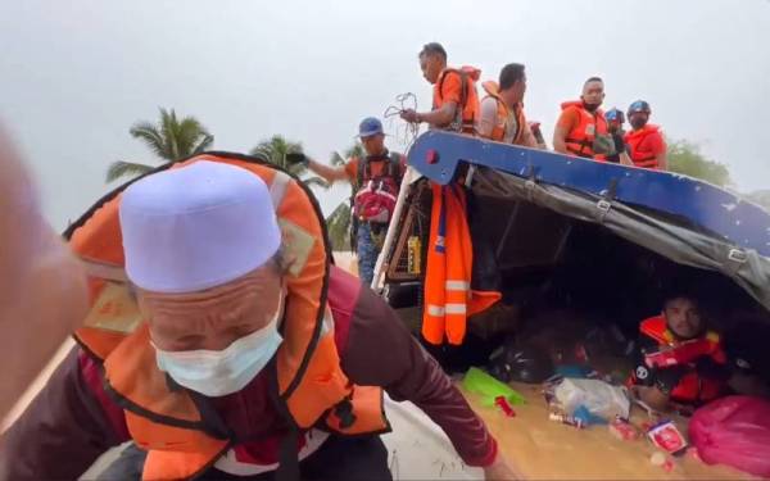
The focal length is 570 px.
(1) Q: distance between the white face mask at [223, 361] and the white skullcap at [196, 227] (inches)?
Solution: 6.8 in
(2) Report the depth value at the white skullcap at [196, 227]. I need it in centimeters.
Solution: 62.2 cm
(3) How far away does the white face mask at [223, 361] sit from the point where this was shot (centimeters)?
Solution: 68.5 cm
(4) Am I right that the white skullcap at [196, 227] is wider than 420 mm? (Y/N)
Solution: N
